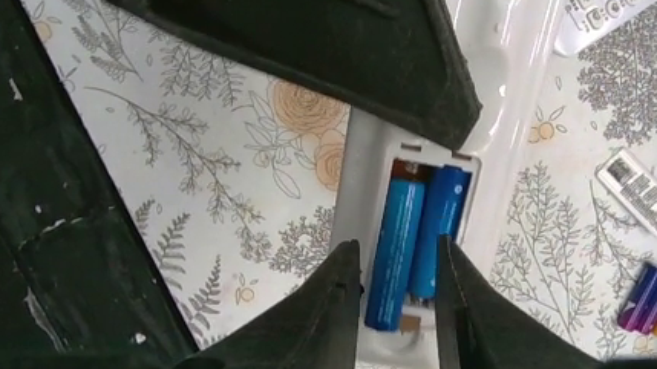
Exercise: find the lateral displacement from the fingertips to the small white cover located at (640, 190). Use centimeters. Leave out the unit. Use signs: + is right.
13.9
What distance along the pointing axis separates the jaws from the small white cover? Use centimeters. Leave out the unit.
13.8
